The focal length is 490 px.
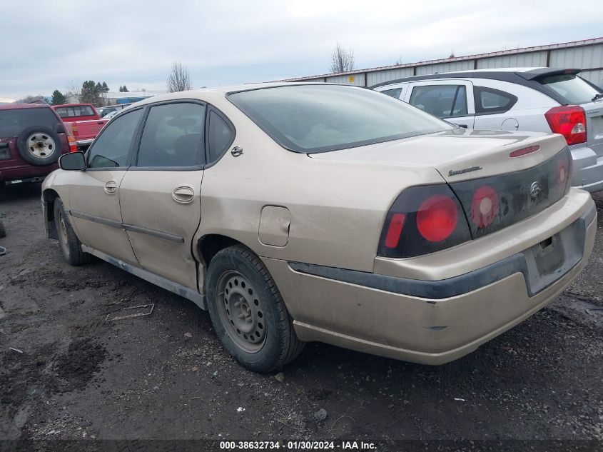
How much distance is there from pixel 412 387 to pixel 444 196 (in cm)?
114

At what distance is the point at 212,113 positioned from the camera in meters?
2.98

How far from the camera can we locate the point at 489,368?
8.89 feet

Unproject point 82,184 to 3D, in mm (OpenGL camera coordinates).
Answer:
(-1822, 344, -4109)

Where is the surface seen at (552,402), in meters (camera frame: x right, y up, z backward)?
(1.22, -0.85, -2.39)

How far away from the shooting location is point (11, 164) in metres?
8.94

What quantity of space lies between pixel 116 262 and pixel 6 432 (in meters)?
1.69

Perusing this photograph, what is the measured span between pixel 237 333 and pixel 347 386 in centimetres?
72

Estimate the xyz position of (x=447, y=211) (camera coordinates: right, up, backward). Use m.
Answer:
(0.59, 0.06, -2.01)

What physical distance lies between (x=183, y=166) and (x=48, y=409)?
1545 millimetres

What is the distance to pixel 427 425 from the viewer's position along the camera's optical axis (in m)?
2.30

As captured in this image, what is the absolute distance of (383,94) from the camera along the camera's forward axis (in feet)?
12.1

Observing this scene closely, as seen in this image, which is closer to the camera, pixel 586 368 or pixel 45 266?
pixel 586 368

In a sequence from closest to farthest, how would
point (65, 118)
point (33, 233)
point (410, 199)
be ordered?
point (410, 199), point (33, 233), point (65, 118)

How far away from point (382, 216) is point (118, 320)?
2.54 metres

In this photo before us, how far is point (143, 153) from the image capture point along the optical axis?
3480 millimetres

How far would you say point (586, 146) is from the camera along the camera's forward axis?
194 inches

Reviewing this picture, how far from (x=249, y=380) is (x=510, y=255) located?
156cm

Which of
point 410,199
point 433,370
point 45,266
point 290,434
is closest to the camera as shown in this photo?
point 410,199

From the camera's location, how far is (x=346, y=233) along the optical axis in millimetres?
2088

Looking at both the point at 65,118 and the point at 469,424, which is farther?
the point at 65,118

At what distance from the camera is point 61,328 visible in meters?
3.63

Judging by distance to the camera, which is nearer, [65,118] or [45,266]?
[45,266]
